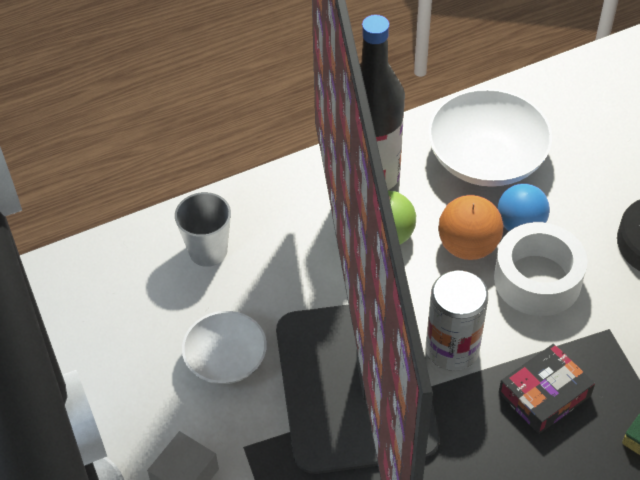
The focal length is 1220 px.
(1) How far into the scene is the cup at (202, 221), counting from the camera, in metres?
Solution: 1.58
(2) the depth at the bowl at (490, 136), in metres?
Solution: 1.69
(3) In this image, which is closer: the monitor at (372, 296) or the point at (537, 152)?
Solution: monitor at (372, 296)
(4) Can you tell how far the point at (359, 193) is from the camera, in metres?
Solution: 1.12
